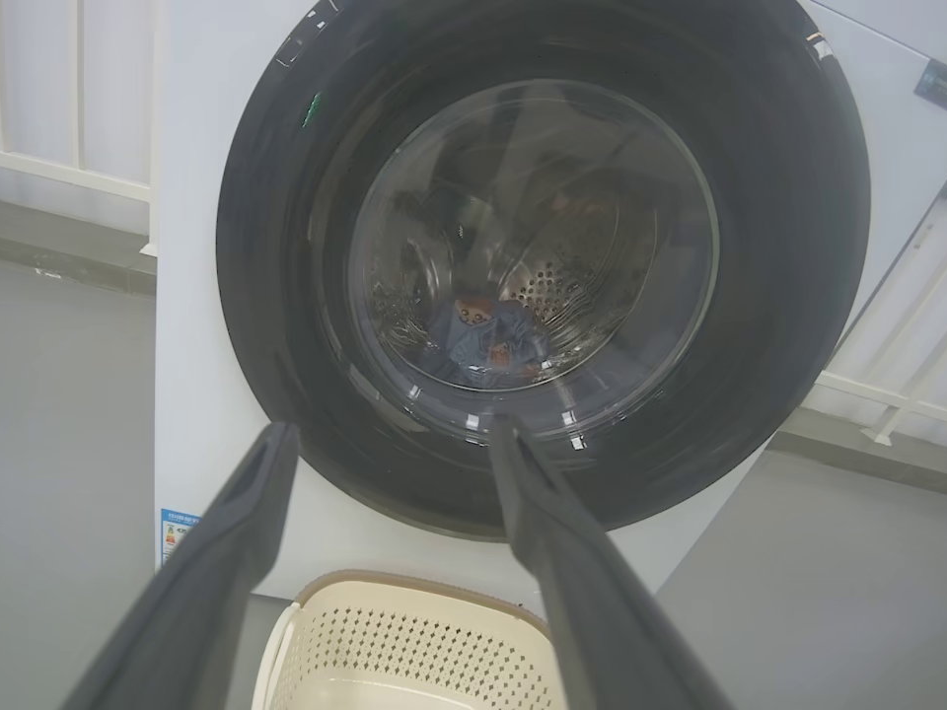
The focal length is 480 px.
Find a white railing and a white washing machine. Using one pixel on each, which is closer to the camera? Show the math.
White railing: at (1, 151), depth ≈ 98.2 cm
White washing machine: at (546, 210), depth ≈ 39.8 cm
Compare the depths: 39.8 < 98.2
Closer to the camera: white washing machine
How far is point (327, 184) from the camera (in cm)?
34.2
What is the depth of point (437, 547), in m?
0.51
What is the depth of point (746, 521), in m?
0.94
